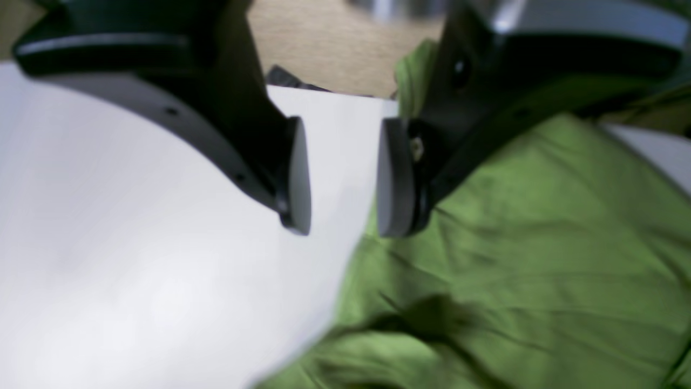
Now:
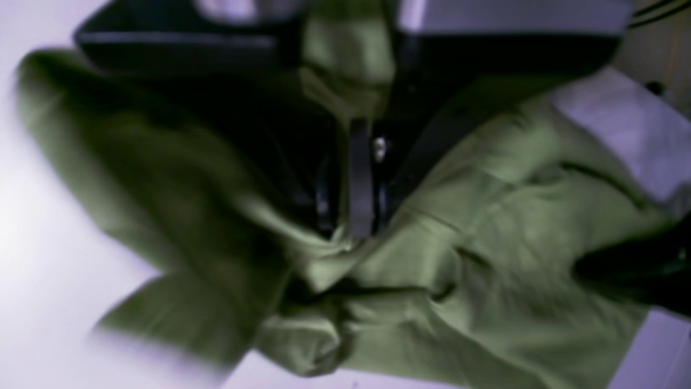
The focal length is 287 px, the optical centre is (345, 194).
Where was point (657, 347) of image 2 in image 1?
out of view
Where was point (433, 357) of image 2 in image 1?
out of view
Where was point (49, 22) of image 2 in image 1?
[250, 226]
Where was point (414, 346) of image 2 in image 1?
out of view
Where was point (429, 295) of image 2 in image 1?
out of view
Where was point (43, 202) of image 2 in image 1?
[257, 371]
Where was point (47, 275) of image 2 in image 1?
out of view
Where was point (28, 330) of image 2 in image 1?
out of view
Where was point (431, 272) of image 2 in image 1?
out of view
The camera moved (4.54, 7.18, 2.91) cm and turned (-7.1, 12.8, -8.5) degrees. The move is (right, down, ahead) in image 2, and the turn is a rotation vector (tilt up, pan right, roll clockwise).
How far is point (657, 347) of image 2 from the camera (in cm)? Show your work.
In image 1: out of view, so can't triangulate
Depth by eye ~ 27.3 cm
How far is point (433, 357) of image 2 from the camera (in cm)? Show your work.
In image 1: out of view, so can't triangulate
Depth by eye ~ 20.4 cm
